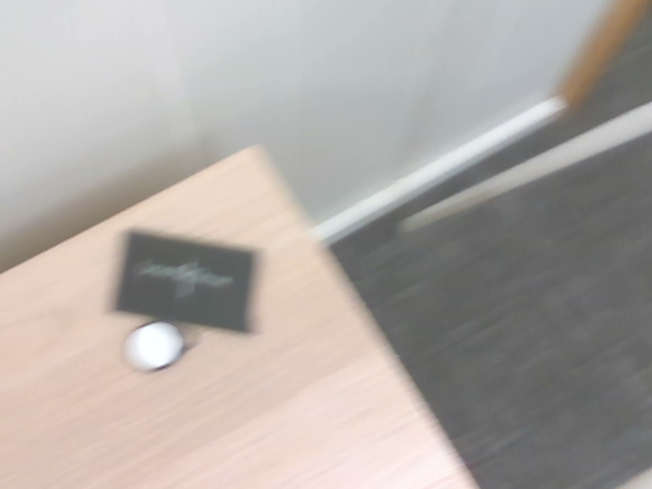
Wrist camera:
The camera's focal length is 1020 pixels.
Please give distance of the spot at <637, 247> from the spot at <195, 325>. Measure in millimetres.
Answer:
1152 millimetres
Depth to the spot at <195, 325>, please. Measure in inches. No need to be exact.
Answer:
28 inches
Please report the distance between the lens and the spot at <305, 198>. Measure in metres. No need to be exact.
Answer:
1.38 metres
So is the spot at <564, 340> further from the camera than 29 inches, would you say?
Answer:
yes
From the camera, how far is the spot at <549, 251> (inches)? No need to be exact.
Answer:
66 inches
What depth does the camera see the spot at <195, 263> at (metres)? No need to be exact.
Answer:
0.73 metres
